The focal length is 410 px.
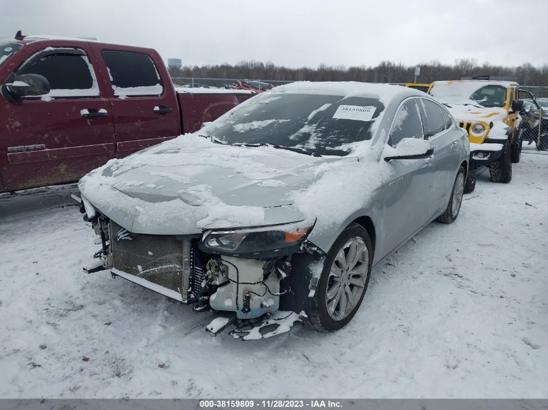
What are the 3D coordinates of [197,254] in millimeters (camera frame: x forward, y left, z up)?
(2336, 440, -283)

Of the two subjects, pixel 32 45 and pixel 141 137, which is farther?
pixel 141 137

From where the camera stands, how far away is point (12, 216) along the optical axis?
477 cm

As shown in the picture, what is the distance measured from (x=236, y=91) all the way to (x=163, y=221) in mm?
4769

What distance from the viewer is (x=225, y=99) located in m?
6.21

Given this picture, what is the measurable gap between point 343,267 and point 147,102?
3.70 m

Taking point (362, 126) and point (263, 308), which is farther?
point (362, 126)

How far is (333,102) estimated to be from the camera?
3561 millimetres

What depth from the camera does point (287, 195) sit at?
2379 mm

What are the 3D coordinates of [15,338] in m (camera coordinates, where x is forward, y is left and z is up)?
(2.55, 1.62, -0.84)

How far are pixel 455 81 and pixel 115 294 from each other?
27.2 ft

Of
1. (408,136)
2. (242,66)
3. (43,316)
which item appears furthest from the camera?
(242,66)

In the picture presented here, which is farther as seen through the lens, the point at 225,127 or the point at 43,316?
the point at 225,127

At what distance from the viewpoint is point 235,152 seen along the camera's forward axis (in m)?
3.17

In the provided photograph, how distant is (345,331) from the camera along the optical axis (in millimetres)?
2783

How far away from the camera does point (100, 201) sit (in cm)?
264

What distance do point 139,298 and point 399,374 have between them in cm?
190

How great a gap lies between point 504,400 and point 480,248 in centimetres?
245

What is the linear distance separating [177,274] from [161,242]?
0.21 meters

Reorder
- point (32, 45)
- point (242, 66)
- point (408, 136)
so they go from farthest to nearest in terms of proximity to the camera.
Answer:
1. point (242, 66)
2. point (32, 45)
3. point (408, 136)

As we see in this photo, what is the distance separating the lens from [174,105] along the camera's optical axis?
18.1 feet

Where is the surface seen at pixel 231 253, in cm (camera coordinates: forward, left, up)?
(218, 23, -26)

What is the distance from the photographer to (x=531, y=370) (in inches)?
96.9
